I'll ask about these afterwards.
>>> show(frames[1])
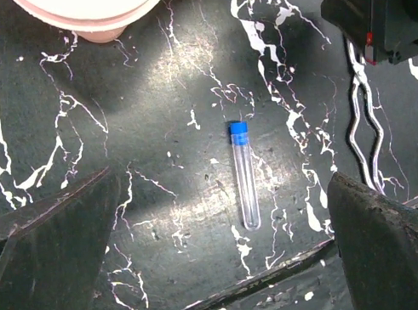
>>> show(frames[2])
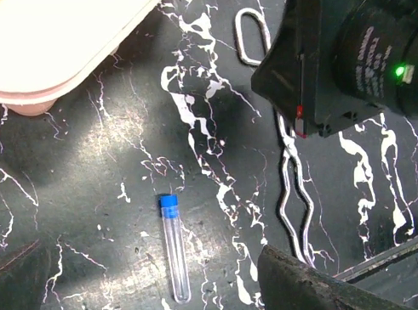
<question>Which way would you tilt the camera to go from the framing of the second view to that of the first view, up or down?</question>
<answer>down</answer>
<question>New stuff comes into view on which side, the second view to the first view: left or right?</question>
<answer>left</answer>
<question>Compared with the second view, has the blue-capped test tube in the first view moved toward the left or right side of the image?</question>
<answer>right</answer>
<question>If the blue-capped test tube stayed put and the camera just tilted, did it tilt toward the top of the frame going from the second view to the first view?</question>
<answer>no</answer>
